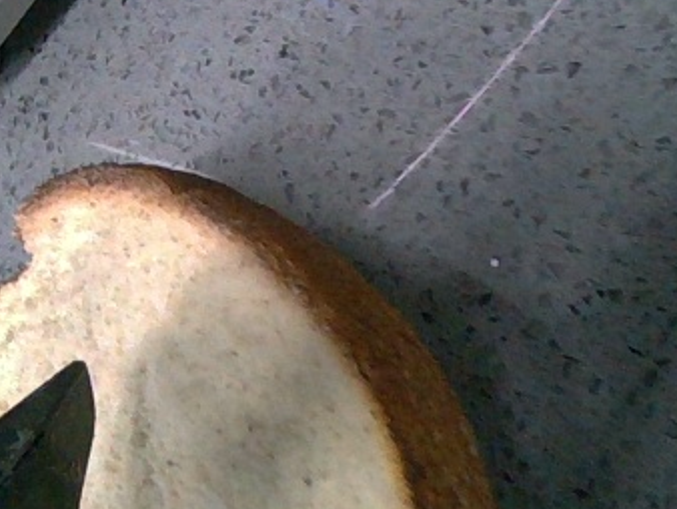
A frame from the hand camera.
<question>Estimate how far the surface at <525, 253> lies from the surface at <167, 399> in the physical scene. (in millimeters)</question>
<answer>approx. 58 millimeters</answer>
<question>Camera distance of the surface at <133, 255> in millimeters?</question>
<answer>approx. 118 millimeters</answer>
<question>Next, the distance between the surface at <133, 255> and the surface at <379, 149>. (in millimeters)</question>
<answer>approx. 48 millimeters</answer>
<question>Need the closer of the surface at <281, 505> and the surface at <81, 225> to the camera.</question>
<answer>the surface at <281, 505></answer>
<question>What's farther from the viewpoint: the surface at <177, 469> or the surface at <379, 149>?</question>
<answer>the surface at <379, 149></answer>
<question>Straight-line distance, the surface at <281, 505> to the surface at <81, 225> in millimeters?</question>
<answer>approx. 56 millimeters</answer>
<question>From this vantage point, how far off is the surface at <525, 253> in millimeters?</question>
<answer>approx. 125 millimeters</answer>
